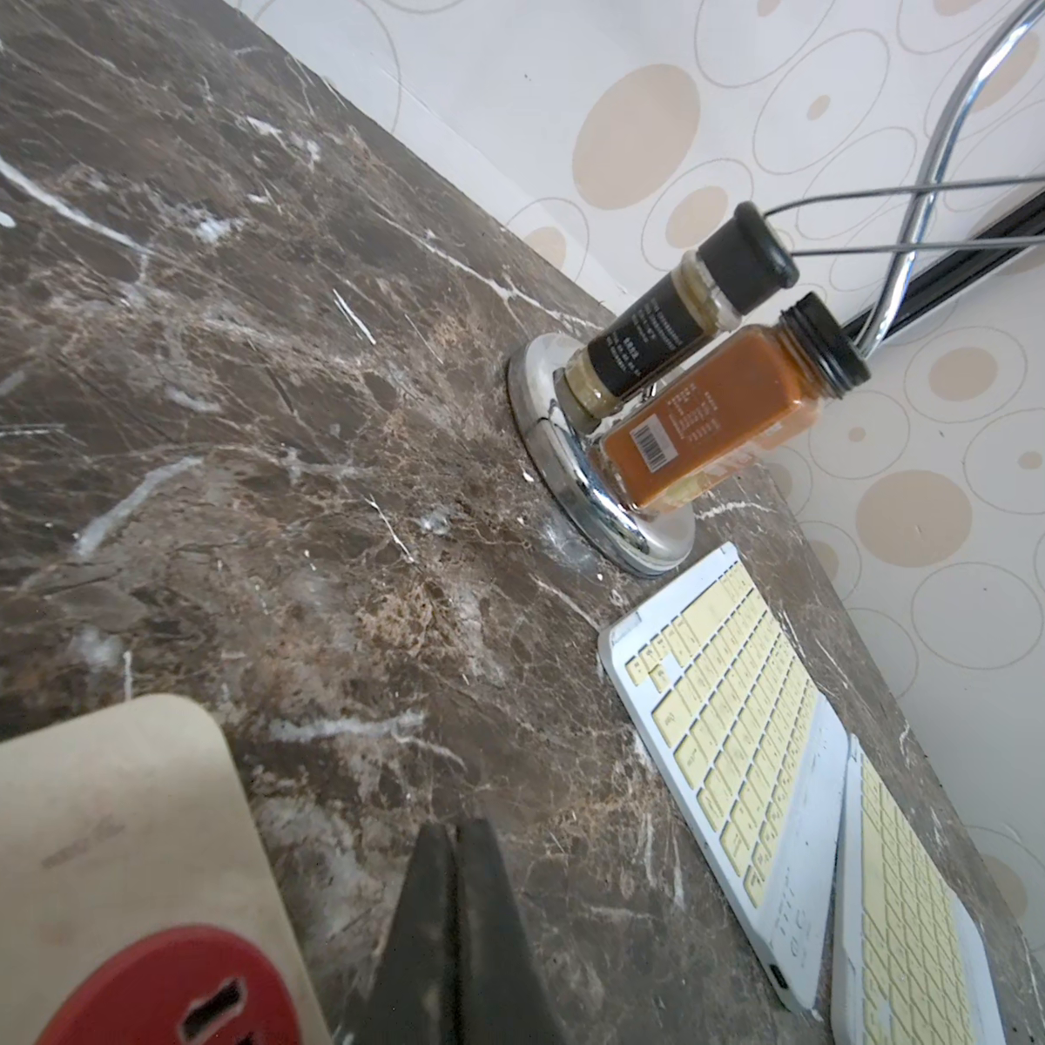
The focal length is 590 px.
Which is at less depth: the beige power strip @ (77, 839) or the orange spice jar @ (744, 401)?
the beige power strip
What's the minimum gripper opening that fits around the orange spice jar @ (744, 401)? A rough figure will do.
2 inches
